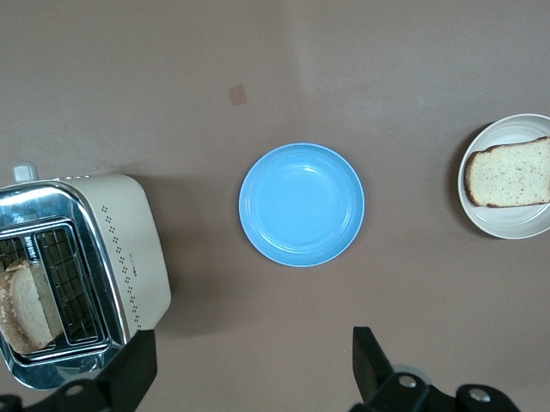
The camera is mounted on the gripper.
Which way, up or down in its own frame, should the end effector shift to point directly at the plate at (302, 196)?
The gripper should go up.

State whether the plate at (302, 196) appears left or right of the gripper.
My answer: right.

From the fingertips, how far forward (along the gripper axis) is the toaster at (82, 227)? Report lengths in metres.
Around 0.208 metres to go.

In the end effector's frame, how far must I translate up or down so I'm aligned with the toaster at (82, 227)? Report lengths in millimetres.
You'd move 23 millimetres up.

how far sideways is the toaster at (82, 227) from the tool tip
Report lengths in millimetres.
Something like 208 millimetres left.

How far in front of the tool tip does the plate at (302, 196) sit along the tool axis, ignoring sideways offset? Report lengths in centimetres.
Something like 38.3 centimetres.

